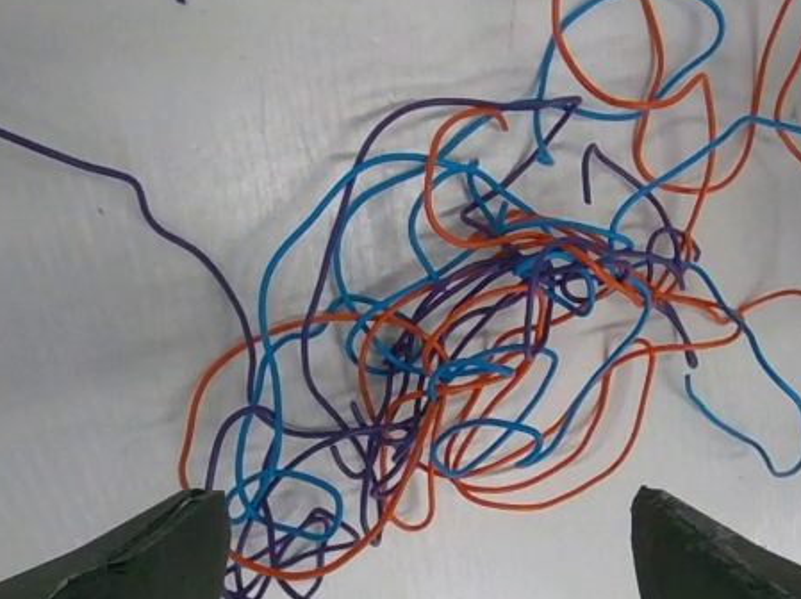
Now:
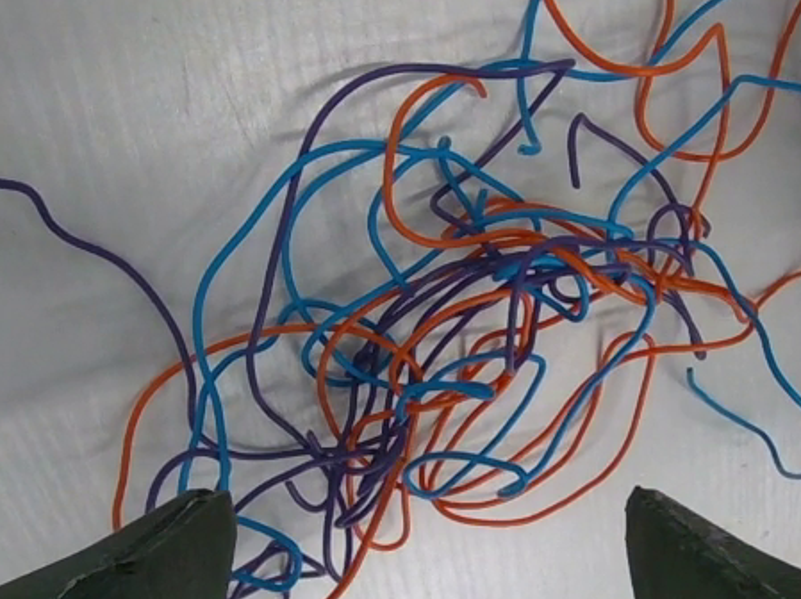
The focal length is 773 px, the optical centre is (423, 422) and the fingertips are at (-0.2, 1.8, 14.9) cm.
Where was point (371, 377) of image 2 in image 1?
[406, 364]
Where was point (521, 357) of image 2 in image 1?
[537, 348]
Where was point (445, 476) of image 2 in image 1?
[472, 453]
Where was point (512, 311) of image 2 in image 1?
[529, 308]
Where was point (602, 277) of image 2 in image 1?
[607, 273]
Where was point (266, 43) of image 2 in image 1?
[328, 79]
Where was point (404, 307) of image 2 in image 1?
[435, 300]
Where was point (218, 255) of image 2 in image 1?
[279, 250]
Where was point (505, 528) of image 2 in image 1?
[521, 513]
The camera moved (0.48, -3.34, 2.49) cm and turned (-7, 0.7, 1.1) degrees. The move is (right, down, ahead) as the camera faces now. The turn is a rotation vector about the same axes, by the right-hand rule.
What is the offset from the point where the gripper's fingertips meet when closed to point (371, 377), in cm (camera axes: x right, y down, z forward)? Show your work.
Match in image 1: (406, 364)
Lens distortion: small
Without the rotation = (406, 364) rotated by (7, -0.7, -1.1) degrees = (394, 268)
Disparity in y = 268 - 377 = -109 px
Pixels from centre = 268 - 422 = -154 px
Depth = (focal length * move down - pixels from centre * move ahead) / disparity = (773 * (-3.34) - (-154) * 2.49) / (-109) = (-2581.82 - (-383.46)) / (-109) = -2198.36 / (-109) = 20.2 cm
Right of the camera = (x - centre x) * depth / focal length = (371 - 423) * 20.2 / 773 = -1.4 cm
Down from the camera = (y - centre y) * depth / focal length = (377 - 422) * 20.2 / 773 = -1.2 cm
From the fingertips = (right, down, depth) - fingertips = (-1.4, -1.2, 20.2) - (-0.2, 1.8, 14.9) = (-1.2, -3.0, 5.3) cm
Between the fingers? no
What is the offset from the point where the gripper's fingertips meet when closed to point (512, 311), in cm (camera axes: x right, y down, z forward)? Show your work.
Match in image 1: (529, 308)
Lens distortion: small
Without the rotation = (529, 308) rotated by (7, -0.7, -1.1) degrees = (519, 208)
Disparity in y = 208 - 311 = -103 px
Pixels from centre = 208 - 422 = -214 px
Depth = (focal length * move down - pixels from centre * move ahead) / disparity = (773 * (-3.34) - (-214) * 2.49) / (-103) = (-2581.82 - (-532.86)) / (-103) = -2048.96 / (-103) = 19.9 cm
Right of the camera = (x - centre x) * depth / focal length = (512 - 423) * 19.9 / 773 = 2.3 cm
Down from the camera = (y - centre y) * depth / focal length = (311 - 422) * 19.9 / 773 = -2.9 cm
From the fingertips = (right, down, depth) - fingertips = (2.3, -2.9, 19.9) - (-0.2, 1.8, 14.9) = (2.5, -4.7, 5.0) cm
Between the fingers? no
